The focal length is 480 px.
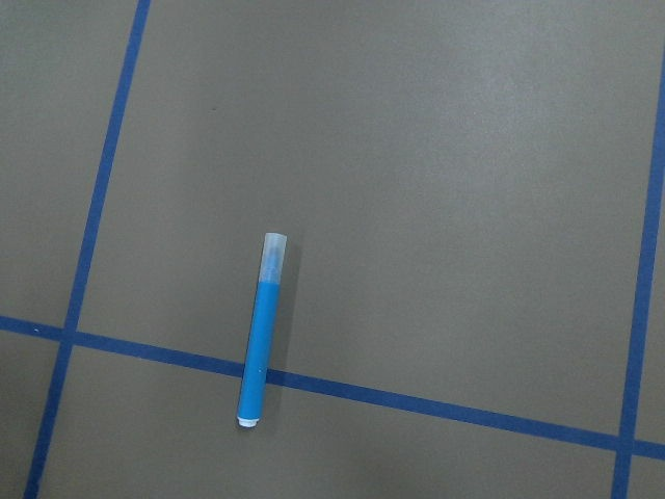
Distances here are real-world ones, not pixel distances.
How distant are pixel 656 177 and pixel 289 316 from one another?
27.8 centimetres

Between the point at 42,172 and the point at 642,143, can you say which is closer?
the point at 642,143

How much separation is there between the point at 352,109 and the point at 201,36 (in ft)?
0.441

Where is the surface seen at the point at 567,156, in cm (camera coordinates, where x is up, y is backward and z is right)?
(6.6, -34.4, 16.9)

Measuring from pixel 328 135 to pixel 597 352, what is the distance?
243 mm

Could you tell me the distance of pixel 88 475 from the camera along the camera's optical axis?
0.337m

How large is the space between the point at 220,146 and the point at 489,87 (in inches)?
8.08

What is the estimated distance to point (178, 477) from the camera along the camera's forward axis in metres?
0.333

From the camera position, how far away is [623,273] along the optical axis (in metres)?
0.331

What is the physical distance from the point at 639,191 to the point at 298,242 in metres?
0.244

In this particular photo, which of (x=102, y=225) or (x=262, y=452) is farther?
(x=102, y=225)

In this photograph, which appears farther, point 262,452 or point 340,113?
point 340,113

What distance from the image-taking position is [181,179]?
0.361 m

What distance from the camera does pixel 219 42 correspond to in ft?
1.226

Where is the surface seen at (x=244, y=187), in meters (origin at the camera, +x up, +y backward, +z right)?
(0.045, -0.357, -0.066)

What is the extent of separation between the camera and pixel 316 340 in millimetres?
340

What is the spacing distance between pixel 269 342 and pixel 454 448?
0.145m

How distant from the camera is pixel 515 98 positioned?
1.155ft

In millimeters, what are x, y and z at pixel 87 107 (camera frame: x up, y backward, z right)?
(110, -374, -191)

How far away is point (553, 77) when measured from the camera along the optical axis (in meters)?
0.352

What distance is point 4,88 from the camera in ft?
1.250
